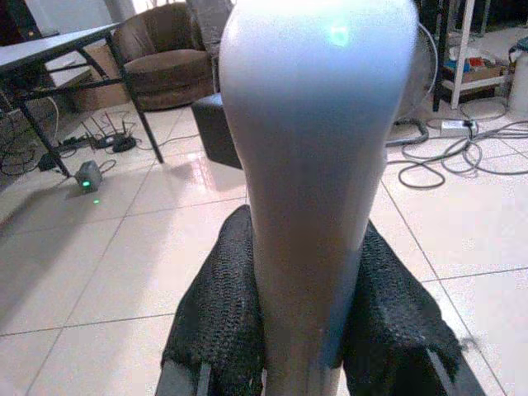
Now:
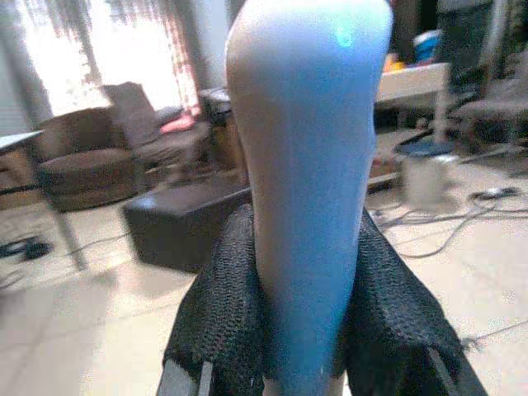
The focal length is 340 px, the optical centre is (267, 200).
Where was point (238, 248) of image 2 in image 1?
on the gripper
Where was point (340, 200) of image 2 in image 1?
moved
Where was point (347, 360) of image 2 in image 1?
on the gripper
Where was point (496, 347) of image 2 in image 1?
out of view
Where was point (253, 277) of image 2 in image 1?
on the gripper
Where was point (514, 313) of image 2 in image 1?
out of view
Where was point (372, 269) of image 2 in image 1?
on the gripper
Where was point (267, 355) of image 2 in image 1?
on the gripper
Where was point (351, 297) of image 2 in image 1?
on the gripper
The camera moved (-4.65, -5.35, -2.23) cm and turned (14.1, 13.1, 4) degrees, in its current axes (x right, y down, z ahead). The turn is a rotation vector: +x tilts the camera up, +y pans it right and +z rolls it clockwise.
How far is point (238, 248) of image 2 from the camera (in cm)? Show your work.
Same point in image 1: it moves with the camera, so can't triangulate
Estimated depth ≈ 7.4 cm
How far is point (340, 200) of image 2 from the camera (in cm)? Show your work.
Same point in image 1: it moved, so can't triangulate
Estimated depth ≈ 5.8 cm
